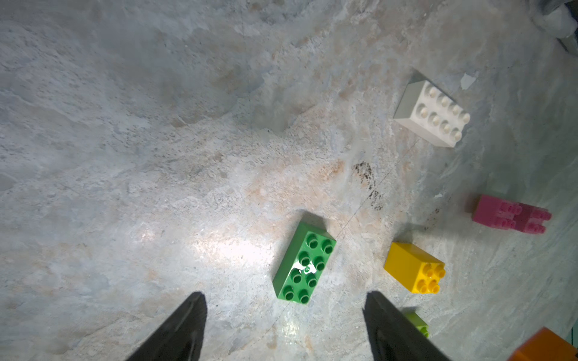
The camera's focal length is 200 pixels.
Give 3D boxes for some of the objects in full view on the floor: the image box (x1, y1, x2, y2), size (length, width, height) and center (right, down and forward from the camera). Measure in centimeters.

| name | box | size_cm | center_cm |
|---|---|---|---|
| green toy brick | [273, 222, 336, 304] | [6.5, 3.4, 2.3] | [1.2, 6.8, 18.4] |

